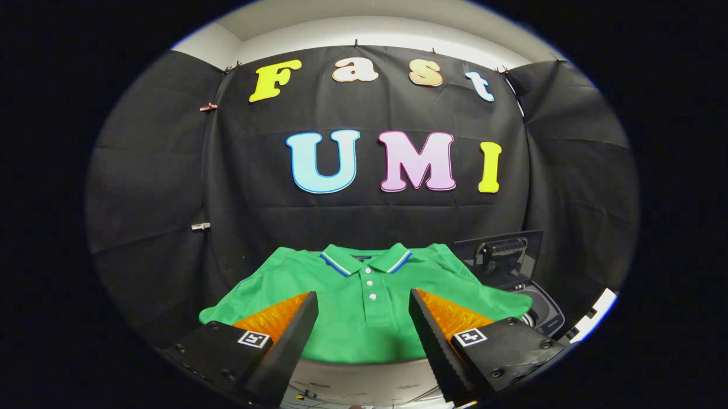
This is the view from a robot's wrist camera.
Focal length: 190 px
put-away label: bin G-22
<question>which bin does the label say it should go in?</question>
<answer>G-22</answer>
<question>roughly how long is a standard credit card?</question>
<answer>about 8.6 cm</answer>
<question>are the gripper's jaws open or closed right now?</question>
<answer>open</answer>
<question>Guess how far the green polo shirt at [366, 293] is from the lens.</question>
<answer>Looks like 0.22 metres.</answer>
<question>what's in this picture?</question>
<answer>A fisheye view of a green polo shirt laid out between two gripper jaws, with a black curtain behind it carrying colourful letters that spell Fast UMI.</answer>
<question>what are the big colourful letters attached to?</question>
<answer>They're on the black curtain at the back.</answer>
